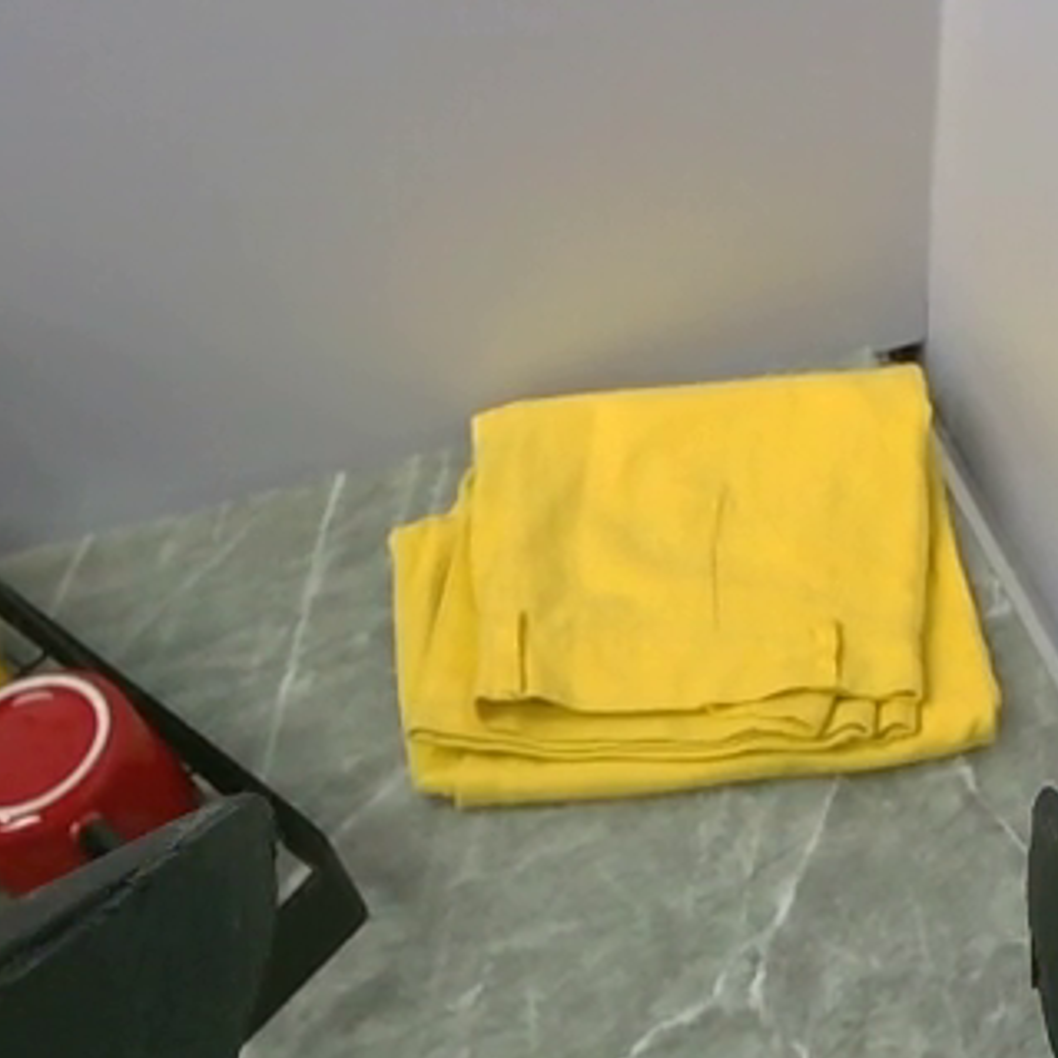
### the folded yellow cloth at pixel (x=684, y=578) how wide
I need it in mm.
~288 mm

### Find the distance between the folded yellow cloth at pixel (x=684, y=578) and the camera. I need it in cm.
~64.7 cm

